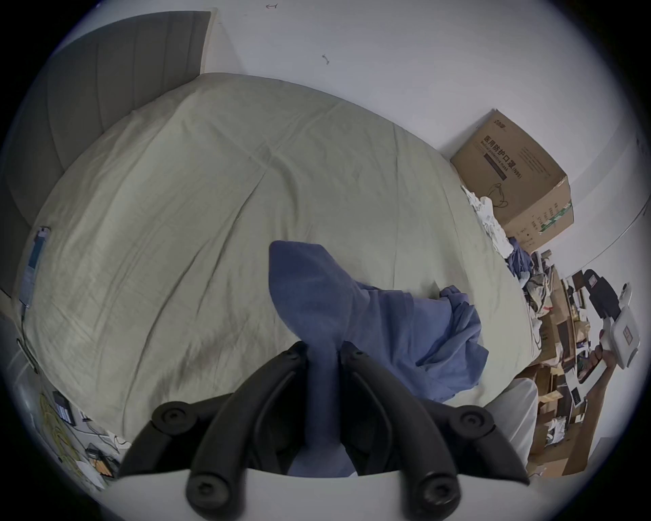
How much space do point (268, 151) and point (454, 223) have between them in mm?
526

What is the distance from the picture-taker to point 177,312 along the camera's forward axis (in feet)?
0.52

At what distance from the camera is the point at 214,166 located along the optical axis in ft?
0.84

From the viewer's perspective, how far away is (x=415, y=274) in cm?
31.2

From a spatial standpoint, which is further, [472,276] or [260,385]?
[472,276]

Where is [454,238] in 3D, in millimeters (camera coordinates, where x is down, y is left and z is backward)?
(-61, -343, -437)

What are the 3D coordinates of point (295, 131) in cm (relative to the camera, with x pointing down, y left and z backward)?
(-30.9, 7.1, -38.6)

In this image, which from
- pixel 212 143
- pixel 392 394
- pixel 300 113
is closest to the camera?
pixel 392 394

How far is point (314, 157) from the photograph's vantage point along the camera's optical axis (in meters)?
0.36

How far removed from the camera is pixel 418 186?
486 millimetres

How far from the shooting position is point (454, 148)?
89.9 cm

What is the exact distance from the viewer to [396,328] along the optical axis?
0.20 meters

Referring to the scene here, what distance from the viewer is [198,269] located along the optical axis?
0.19m

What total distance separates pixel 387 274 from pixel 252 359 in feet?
0.72

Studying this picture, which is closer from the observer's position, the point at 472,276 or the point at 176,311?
the point at 176,311

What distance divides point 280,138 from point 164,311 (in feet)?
1.25

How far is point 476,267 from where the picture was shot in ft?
1.42

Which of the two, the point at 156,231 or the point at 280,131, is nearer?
the point at 156,231

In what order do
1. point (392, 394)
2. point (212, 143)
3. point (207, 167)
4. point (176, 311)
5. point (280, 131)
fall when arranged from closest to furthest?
1. point (392, 394)
2. point (176, 311)
3. point (207, 167)
4. point (212, 143)
5. point (280, 131)

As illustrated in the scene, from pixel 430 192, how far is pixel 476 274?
27.5 cm

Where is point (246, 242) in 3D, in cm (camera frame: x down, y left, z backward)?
(-2.4, 9.7, -22.4)

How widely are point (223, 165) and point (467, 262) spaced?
584 millimetres

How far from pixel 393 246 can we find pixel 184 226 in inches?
12.64
